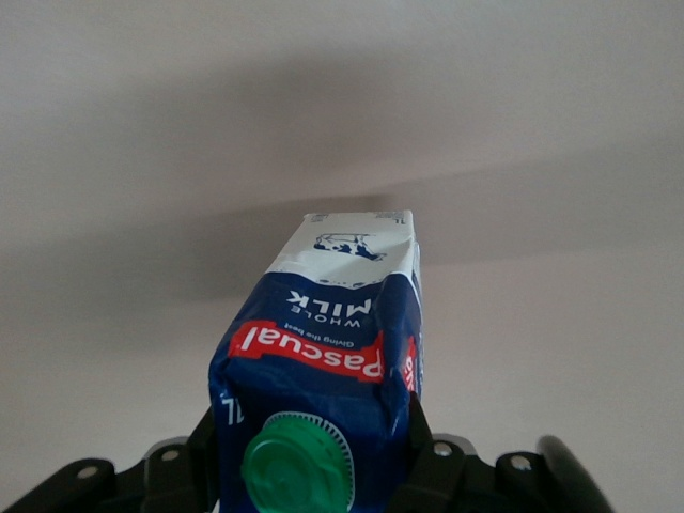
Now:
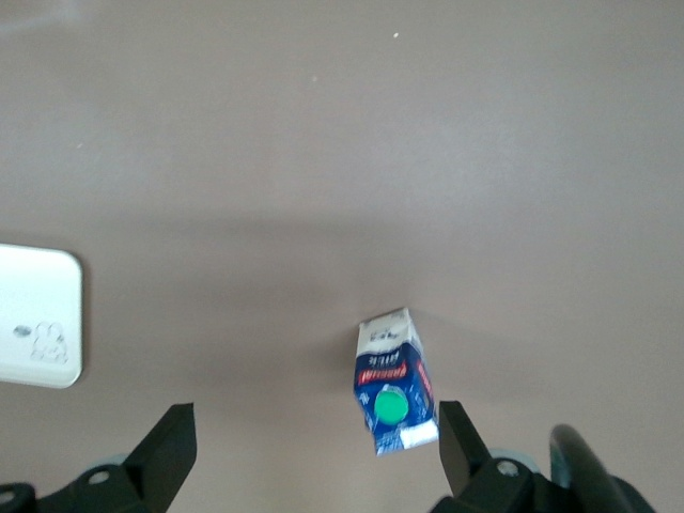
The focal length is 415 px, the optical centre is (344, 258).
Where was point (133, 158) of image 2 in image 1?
out of view
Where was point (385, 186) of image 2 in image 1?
out of view
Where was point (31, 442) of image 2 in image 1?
out of view
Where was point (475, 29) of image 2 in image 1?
out of view
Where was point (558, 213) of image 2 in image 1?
out of view
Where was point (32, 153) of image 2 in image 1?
out of view
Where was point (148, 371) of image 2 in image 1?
[72, 368]
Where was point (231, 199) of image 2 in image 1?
[59, 82]
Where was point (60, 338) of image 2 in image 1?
out of view
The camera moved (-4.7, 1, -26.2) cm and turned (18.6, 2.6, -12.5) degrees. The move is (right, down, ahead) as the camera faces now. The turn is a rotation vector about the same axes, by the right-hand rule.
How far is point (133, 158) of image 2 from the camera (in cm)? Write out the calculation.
In image 1: out of view, so can't triangulate
Depth by eye: about 60.3 cm
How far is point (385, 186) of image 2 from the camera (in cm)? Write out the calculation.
In image 1: out of view, so can't triangulate
Depth by eye: about 58.1 cm
